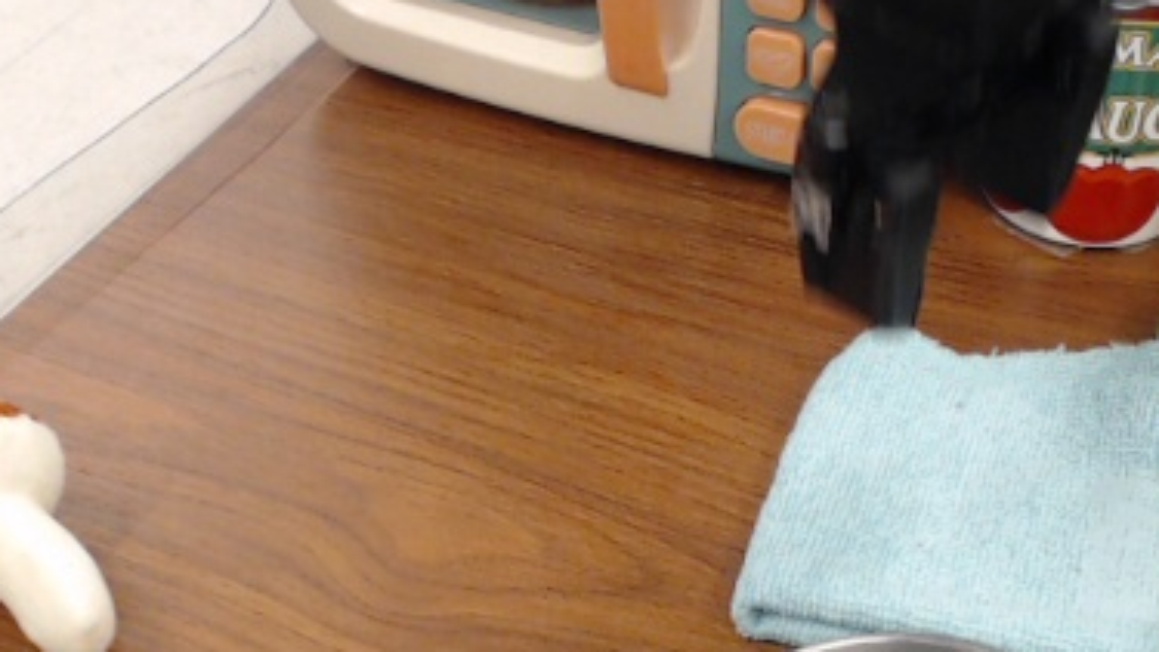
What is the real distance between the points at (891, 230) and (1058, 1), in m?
0.063
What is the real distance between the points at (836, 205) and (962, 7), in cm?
4.6
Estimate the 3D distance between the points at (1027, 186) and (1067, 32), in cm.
4.1
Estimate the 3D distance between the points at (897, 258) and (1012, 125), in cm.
6.9
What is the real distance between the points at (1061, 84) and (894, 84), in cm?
6.0
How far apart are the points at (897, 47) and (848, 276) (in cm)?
5.4
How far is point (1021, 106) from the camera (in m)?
0.438
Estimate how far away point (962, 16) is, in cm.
37.6
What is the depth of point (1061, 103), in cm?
42.5
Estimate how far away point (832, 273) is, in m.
0.422
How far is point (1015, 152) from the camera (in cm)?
44.4
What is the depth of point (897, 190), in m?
0.381
